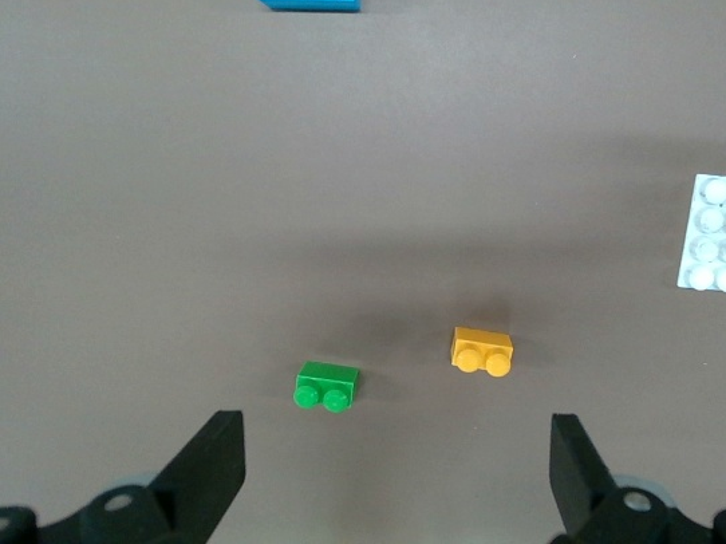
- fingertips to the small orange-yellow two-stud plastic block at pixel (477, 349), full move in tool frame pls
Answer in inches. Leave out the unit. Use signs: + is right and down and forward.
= 2.3, 4.0, 15.2
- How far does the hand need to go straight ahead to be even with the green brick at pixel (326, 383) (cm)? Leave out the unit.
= 38.8
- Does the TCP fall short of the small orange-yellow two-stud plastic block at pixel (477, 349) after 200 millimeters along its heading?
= Yep
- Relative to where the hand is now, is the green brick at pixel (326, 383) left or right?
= left
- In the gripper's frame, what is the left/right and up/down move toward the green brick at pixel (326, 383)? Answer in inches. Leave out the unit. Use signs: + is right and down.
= -4.2, 5.6
